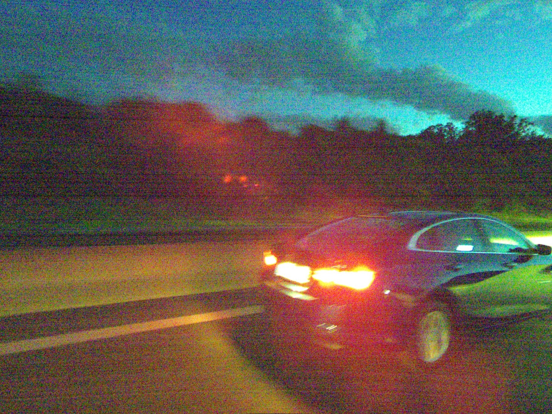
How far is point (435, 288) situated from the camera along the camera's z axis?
124 inches

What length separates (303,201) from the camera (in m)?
36.1

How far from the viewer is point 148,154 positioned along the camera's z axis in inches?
1324

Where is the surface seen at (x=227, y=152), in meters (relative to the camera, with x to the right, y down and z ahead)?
(-5.73, -6.26, 40.64)

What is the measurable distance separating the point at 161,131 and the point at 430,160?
53.0 metres

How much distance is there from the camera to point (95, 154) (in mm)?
26076

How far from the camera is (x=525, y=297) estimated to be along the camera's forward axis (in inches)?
226

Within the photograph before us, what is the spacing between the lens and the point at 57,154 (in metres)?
24.6

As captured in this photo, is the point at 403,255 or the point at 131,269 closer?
the point at 131,269

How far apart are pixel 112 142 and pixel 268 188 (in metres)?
14.8

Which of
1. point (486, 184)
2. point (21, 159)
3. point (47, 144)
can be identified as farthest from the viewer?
point (486, 184)

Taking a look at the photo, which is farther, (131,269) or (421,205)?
(421,205)

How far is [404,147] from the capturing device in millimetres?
62869

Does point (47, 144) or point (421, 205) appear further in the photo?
point (421, 205)

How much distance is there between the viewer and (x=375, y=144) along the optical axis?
188ft

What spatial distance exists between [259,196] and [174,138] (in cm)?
1155

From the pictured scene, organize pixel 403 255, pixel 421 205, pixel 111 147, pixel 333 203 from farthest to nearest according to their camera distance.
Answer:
pixel 421 205 → pixel 333 203 → pixel 111 147 → pixel 403 255

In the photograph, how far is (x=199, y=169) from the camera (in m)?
30.2

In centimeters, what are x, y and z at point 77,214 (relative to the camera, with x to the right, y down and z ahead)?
(-1399, 50, 2406)

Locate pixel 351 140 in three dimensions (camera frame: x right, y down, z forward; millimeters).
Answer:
(11863, -9928, 53160)

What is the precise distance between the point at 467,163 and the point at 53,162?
249 feet

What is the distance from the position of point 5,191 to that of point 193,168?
15330 millimetres

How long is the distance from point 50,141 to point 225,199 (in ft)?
53.8
